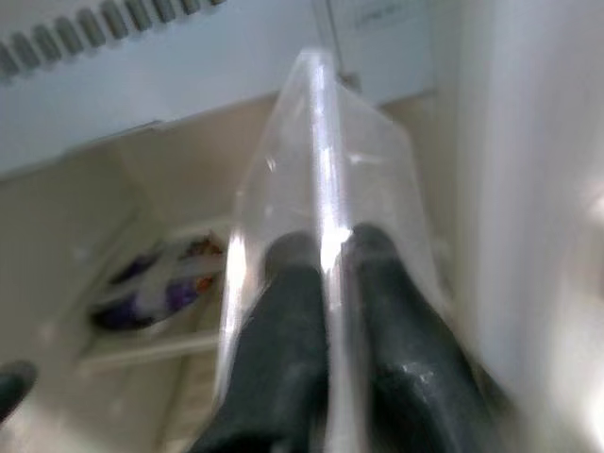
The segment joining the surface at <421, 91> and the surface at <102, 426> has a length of 41.2cm.
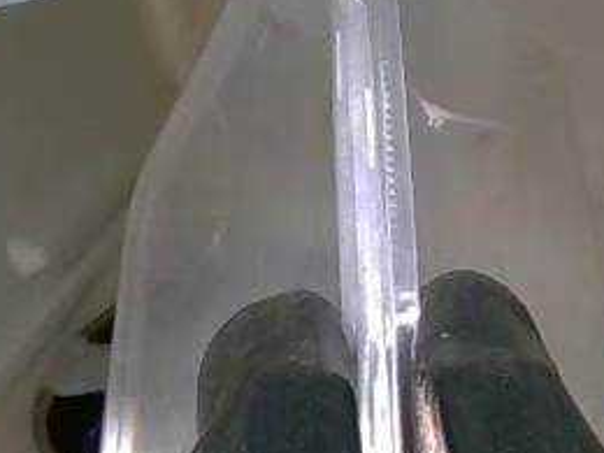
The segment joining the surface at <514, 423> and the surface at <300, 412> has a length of 1.6cm.
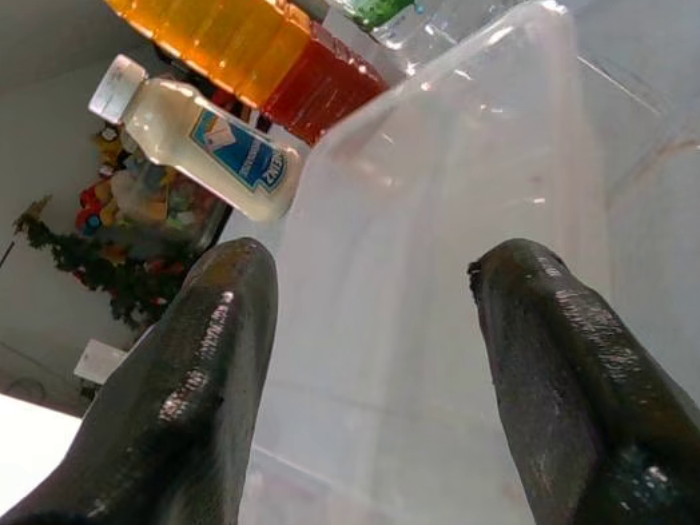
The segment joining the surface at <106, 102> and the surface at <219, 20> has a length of 10.1cm.
